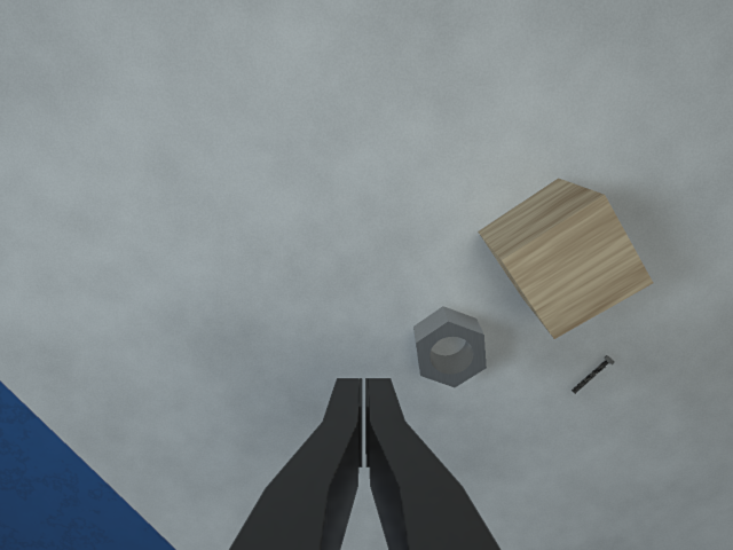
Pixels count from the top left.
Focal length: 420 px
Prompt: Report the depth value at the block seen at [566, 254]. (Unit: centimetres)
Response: I'd say 15.8 centimetres.

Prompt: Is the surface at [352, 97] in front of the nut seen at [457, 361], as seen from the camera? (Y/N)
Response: Y.

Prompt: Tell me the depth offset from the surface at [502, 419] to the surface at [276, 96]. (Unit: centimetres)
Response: Estimated -5.6 centimetres.

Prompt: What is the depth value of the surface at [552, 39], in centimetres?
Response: 17.0 centimetres.

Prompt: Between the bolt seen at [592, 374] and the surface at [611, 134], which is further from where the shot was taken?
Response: The farther one is the bolt seen at [592, 374].

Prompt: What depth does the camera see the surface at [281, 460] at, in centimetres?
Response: Roughly 25.0 centimetres.

